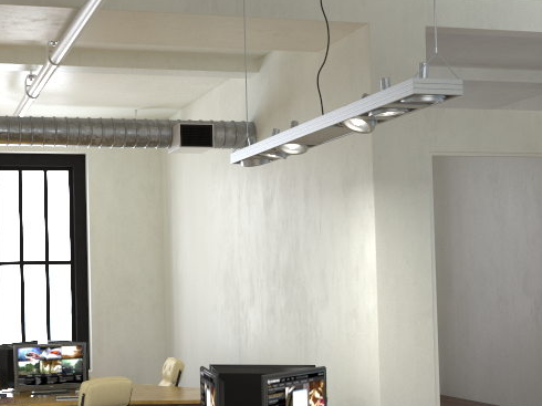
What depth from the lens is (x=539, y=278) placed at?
560 inches

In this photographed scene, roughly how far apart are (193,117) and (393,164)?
537cm

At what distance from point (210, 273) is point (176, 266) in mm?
1623

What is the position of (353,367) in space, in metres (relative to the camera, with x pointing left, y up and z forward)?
(-0.74, -1.51, 9.02)

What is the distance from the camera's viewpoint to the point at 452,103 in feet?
48.2

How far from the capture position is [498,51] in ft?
37.8

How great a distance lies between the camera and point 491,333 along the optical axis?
1524cm

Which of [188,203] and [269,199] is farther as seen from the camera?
[188,203]

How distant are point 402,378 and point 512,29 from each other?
3.34 metres

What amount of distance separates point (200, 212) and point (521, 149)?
5.18 metres

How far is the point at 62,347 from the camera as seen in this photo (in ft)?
34.4

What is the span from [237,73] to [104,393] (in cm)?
409

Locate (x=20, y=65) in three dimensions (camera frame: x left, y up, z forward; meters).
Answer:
(2.68, 1.47, 10.39)

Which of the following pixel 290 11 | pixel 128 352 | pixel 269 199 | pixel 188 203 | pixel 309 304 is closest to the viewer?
pixel 290 11

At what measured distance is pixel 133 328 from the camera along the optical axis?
1479cm

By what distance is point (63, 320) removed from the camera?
22.5 meters

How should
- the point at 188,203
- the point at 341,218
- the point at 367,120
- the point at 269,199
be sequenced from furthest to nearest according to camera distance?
1. the point at 188,203
2. the point at 269,199
3. the point at 341,218
4. the point at 367,120

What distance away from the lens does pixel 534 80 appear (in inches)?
498

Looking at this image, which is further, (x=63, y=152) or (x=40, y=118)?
(x=63, y=152)

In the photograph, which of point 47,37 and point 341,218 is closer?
point 47,37

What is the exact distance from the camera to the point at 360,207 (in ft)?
29.3

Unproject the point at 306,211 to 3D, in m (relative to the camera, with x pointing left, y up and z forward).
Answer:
(-0.35, -0.10, 10.02)

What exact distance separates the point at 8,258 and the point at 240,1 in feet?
48.8
